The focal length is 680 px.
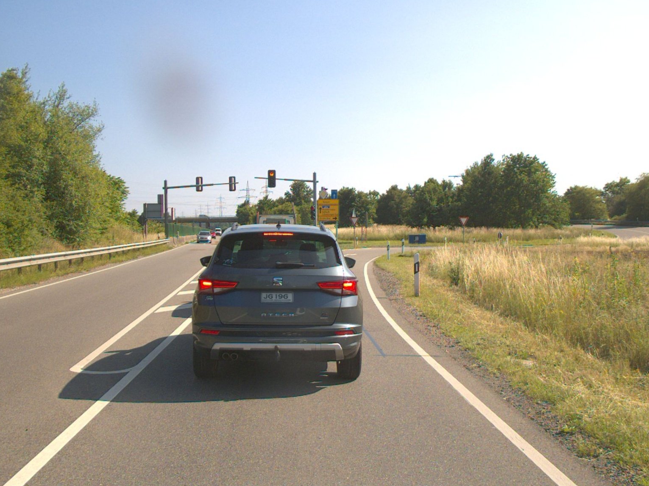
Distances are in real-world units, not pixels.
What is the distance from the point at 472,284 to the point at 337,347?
12336 millimetres

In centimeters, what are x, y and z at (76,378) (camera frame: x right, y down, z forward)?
(-264, 137, 723)

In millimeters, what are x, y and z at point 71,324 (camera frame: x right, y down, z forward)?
(-4180, 1284, 11196)

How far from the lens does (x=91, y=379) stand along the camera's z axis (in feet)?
23.3

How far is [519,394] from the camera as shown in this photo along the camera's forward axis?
682 cm

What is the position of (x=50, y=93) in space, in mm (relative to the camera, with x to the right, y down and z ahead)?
(-14015, -7281, 34434)

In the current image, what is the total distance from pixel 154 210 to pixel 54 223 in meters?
26.3

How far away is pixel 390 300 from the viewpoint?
16.1 meters

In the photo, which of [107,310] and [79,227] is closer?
[107,310]

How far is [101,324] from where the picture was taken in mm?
11390

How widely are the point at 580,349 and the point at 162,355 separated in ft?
18.9

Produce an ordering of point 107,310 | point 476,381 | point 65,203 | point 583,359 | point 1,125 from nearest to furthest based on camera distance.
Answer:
point 476,381
point 583,359
point 107,310
point 1,125
point 65,203

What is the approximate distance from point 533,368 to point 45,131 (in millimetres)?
30420

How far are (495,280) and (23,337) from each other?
36.0 feet

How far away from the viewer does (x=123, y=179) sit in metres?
57.2

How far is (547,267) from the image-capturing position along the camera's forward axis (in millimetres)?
16551

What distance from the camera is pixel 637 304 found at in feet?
35.1

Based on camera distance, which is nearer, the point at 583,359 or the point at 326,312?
the point at 326,312

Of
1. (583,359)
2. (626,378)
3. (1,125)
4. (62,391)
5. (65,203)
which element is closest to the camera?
(62,391)

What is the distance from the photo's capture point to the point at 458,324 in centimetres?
1165

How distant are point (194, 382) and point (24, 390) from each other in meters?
1.64

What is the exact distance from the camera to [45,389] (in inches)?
260
